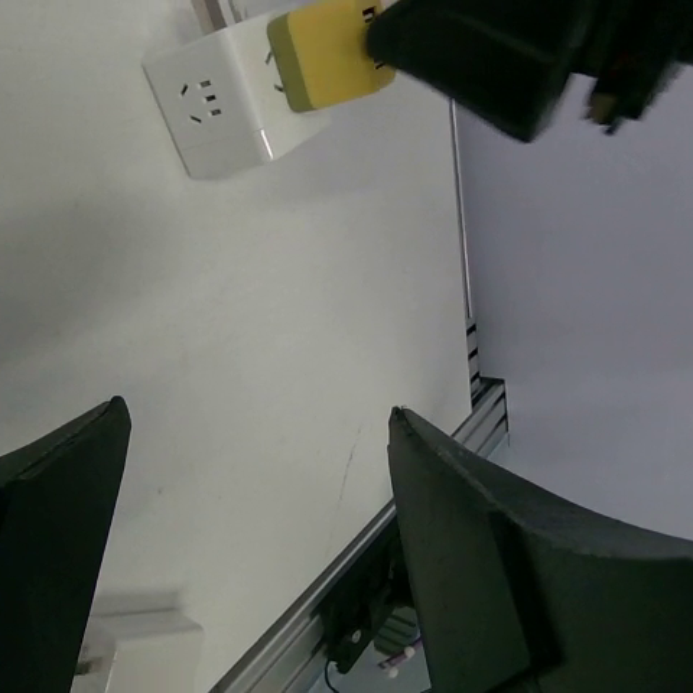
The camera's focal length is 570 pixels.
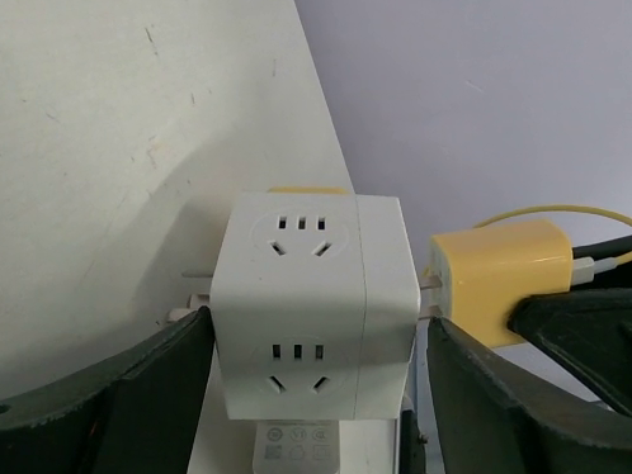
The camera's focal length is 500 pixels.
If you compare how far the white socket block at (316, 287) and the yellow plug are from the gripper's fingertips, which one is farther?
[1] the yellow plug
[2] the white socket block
[1] the yellow plug
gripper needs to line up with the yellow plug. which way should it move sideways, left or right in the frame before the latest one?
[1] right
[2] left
[1] right
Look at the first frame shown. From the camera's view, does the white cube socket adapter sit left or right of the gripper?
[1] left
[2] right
[1] left
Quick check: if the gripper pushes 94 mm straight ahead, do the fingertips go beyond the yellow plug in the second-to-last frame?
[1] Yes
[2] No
[2] No
